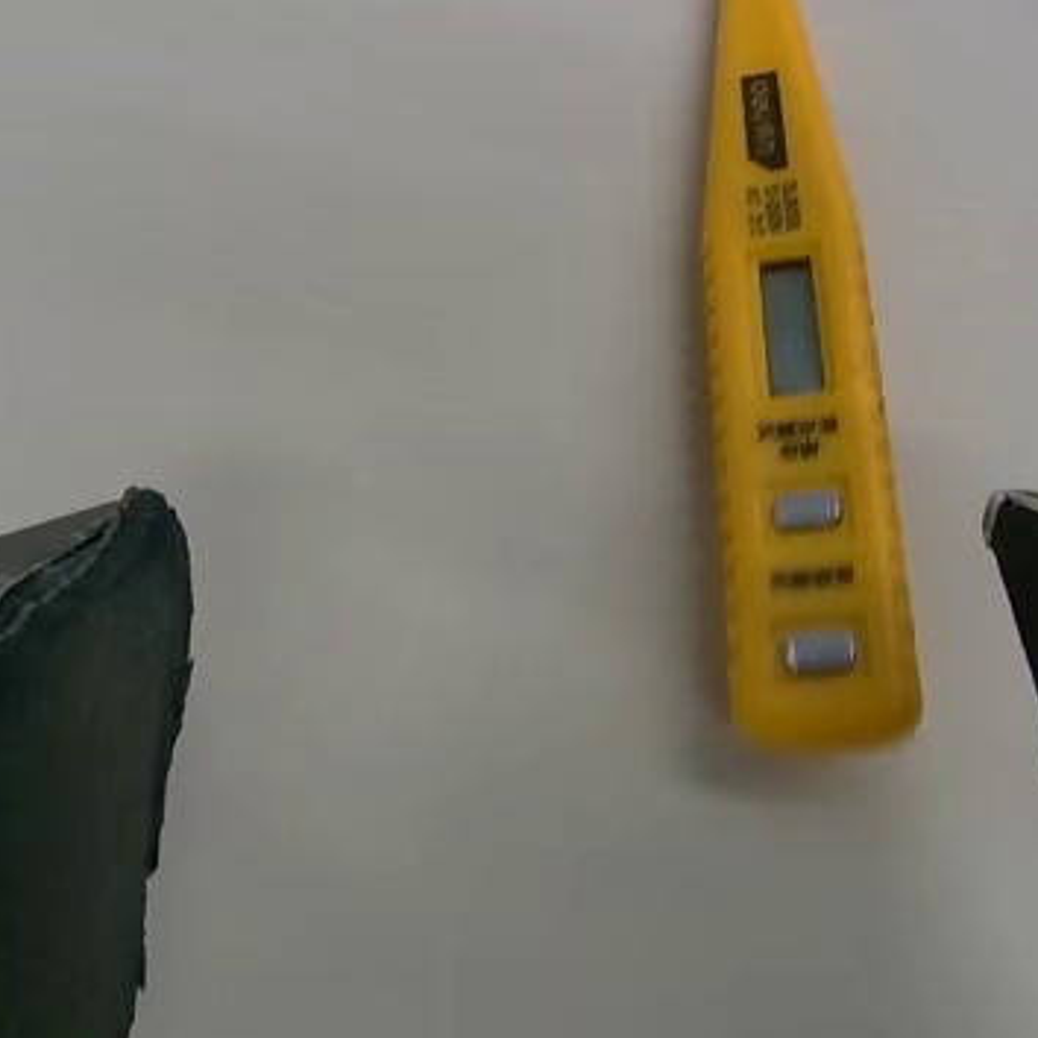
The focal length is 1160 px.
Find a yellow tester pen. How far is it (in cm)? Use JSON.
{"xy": [822, 652], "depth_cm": 10.4}
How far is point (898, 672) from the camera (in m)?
0.10
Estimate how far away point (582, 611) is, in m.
0.12
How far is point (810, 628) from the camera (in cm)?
10.6
